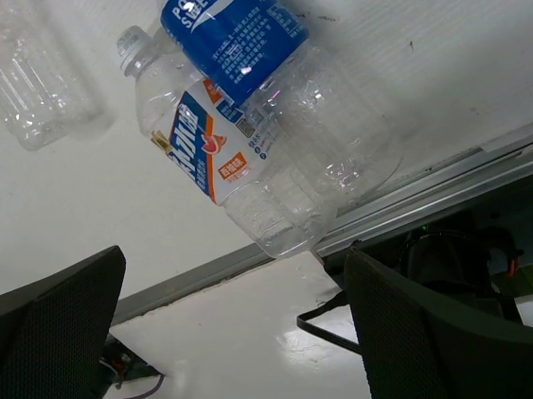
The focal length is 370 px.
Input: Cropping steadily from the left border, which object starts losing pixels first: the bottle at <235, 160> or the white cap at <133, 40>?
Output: The white cap.
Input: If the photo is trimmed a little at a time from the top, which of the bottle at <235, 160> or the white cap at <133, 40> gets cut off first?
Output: The white cap.
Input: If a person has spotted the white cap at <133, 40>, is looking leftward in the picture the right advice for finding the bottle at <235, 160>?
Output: No.
